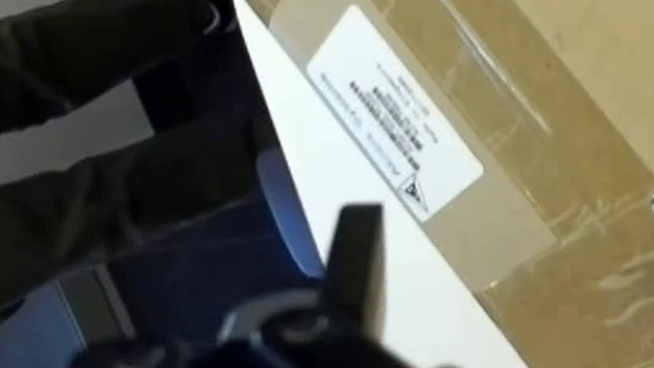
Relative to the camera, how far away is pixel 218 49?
1.657 metres

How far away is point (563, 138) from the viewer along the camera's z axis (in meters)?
0.287

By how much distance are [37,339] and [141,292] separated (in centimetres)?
55.5

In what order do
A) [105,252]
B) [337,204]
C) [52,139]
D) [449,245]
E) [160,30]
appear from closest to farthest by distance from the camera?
[449,245], [337,204], [105,252], [160,30], [52,139]

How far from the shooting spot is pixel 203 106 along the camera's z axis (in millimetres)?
1751

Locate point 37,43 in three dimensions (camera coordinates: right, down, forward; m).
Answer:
(-0.370, -0.184, 1.261)

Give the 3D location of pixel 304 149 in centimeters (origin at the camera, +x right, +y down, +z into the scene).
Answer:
(-1.0, -1.7, 46.3)

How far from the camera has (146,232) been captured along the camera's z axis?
4.172ft

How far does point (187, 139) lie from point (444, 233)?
107.7 centimetres

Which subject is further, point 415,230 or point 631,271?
point 415,230

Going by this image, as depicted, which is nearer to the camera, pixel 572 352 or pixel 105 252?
pixel 572 352

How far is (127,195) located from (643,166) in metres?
1.044

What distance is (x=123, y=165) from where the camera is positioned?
1.293 meters

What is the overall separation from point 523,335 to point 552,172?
3.13 inches

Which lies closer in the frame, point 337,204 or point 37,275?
point 337,204

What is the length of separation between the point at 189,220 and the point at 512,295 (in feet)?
3.384

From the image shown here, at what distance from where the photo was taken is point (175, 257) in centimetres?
214.5

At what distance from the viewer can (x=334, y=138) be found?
0.445 m

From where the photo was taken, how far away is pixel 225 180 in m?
1.401

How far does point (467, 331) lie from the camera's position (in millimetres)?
437

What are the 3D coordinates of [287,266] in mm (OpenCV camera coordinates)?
(-73, 161, 1872)

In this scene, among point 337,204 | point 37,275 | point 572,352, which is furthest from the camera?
point 37,275

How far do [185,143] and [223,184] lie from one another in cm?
8.0
